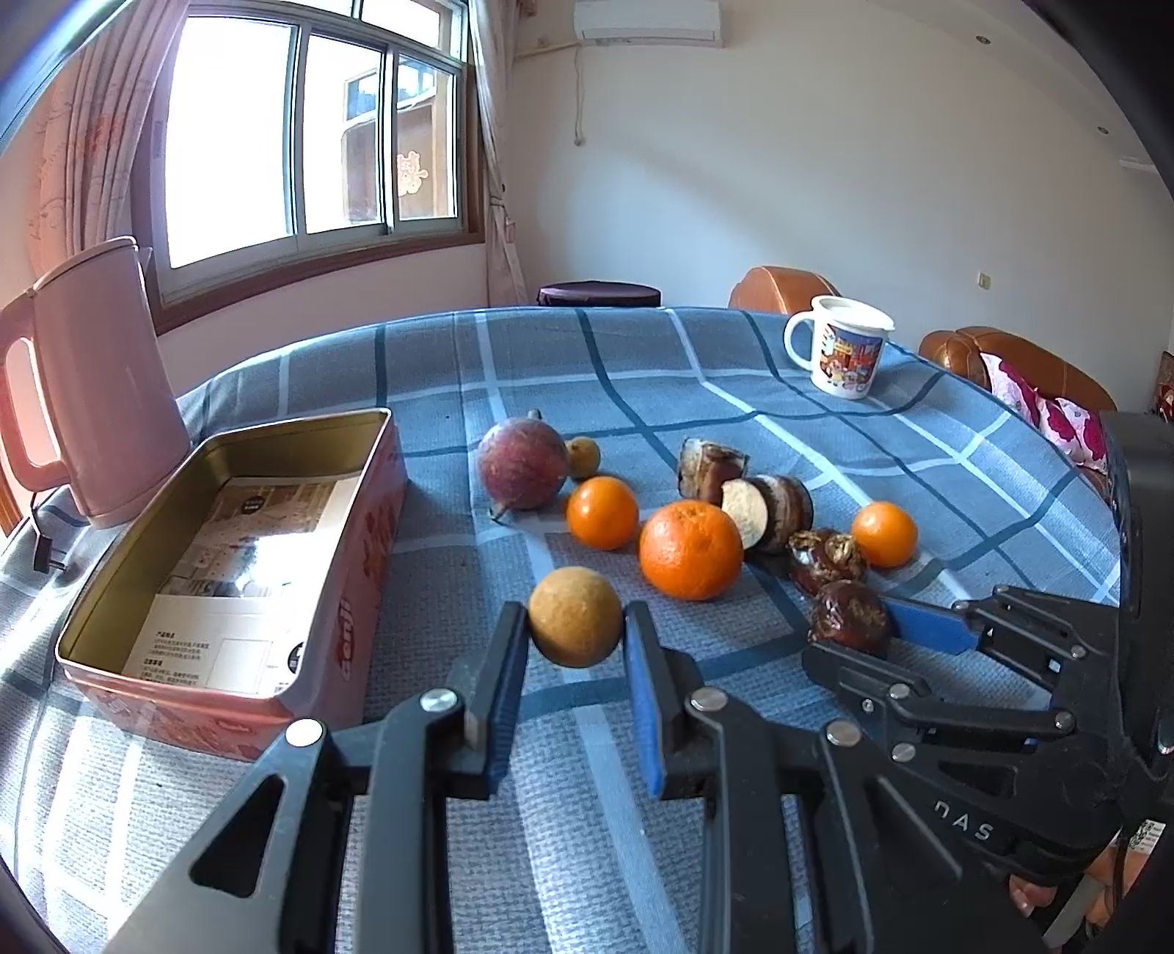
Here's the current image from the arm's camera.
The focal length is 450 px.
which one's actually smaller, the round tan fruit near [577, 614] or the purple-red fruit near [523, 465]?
The round tan fruit
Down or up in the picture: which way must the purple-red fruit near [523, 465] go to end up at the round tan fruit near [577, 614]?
Down
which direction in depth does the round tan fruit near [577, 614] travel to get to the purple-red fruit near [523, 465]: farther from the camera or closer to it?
Farther
